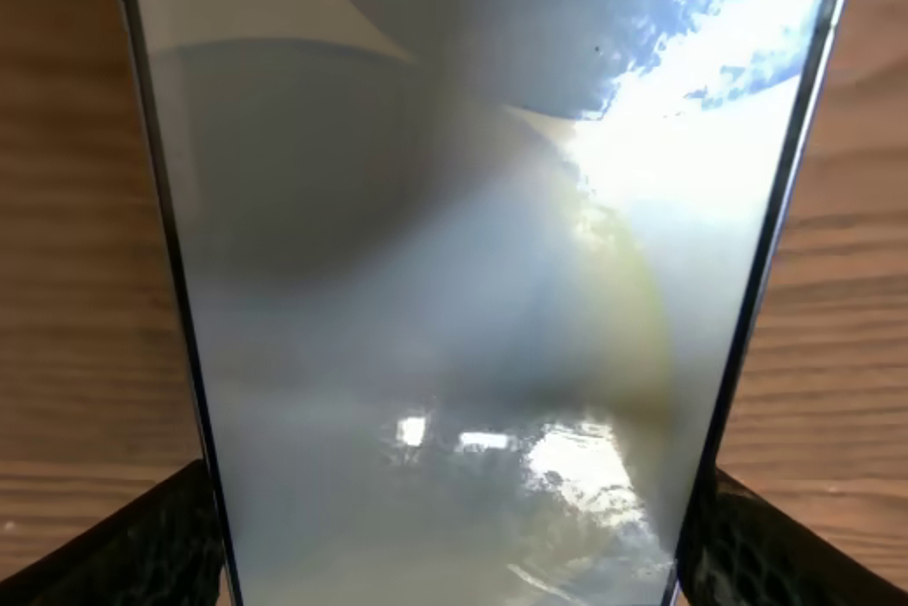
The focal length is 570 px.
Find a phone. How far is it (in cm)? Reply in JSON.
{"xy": [476, 156], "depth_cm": 6.3}
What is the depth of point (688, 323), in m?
0.069
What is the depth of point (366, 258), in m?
0.069
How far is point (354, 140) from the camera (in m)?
0.063
